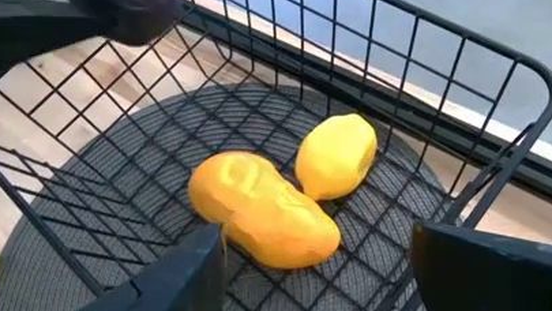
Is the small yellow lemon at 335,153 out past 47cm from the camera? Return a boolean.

false

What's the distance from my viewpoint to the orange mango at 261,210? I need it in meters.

0.291m

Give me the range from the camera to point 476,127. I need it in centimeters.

33.9cm

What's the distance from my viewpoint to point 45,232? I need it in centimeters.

22.7cm

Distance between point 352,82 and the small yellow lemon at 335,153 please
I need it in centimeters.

9.2cm

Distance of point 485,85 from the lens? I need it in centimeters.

135.6cm

